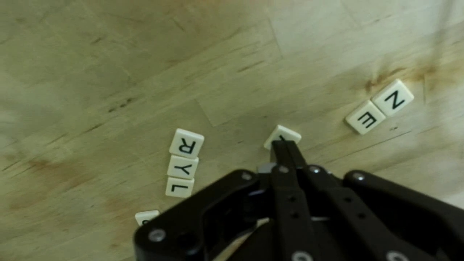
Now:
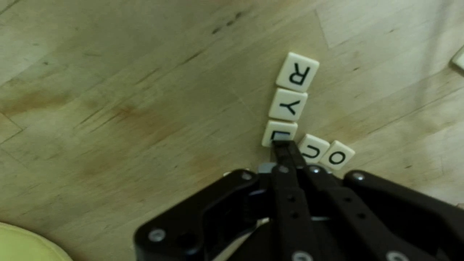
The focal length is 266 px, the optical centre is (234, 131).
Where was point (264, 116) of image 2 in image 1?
[164, 173]
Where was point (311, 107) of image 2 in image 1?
[205, 168]
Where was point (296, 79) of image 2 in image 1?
[185, 149]
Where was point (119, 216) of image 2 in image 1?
[46, 240]
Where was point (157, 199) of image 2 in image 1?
[79, 229]
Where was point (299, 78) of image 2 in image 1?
[188, 149]
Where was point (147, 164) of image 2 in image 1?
[66, 203]
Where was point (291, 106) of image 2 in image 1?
[185, 168]
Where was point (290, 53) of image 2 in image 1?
[177, 130]
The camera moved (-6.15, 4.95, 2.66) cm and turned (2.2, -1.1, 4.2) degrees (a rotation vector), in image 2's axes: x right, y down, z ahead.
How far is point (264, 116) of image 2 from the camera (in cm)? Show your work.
In image 1: (164, 173)
Lens distortion: small
Corrected for the turn = (164, 173) rotated by (-2.2, 1.1, -4.2) degrees = (173, 188)
Shift in x = 173 − 264 = -91 px
Pixels from centre = 173 − 234 = -61 px
Depth = (focal length × move right − pixels from centre × move ahead) / shift = (266 × (-6.15) − (-61) × 2.66) / (-91) = (-1635.9 − (-162.26)) / (-91) = -1473.64 / (-91) = 16.2 cm
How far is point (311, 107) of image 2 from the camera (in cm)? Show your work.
In image 1: (205, 168)
Lens distortion: small
Corrected for the turn = (205, 168) rotated by (-2.2, 1.1, -4.2) degrees = (213, 180)
Shift in x = 213 − 311 = -98 px
Pixels from centre = 213 − 234 = -21 px
Depth = (focal length × move right − pixels from centre × move ahead) / shift = (266 × (-6.15) − (-21) × 2.66) / (-98) = (-1635.9 − (-55.86)) / (-98) = -1580.04 / (-98) = 16.1 cm
